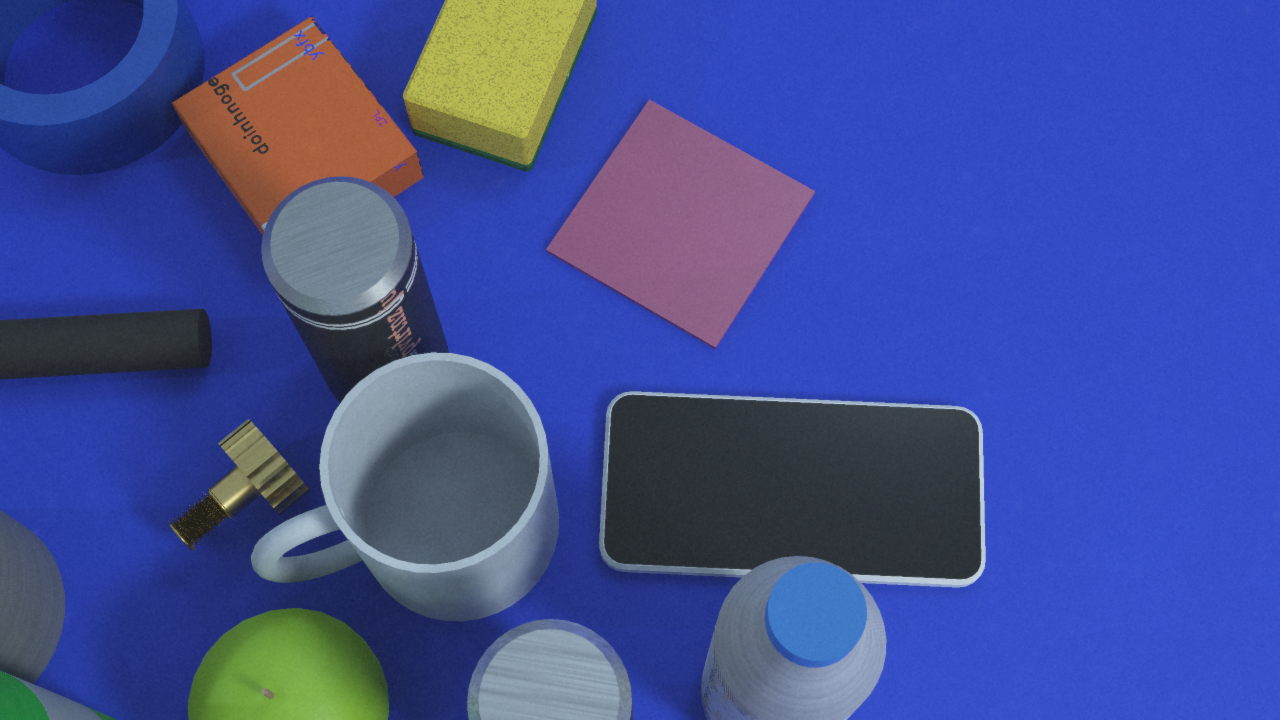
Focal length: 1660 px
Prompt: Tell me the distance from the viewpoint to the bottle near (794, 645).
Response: Approx. 498 mm.

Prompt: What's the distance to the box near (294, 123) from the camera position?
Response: Approx. 716 mm.

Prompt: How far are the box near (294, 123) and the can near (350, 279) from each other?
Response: Approx. 164 mm.

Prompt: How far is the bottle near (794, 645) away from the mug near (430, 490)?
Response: Approx. 233 mm.

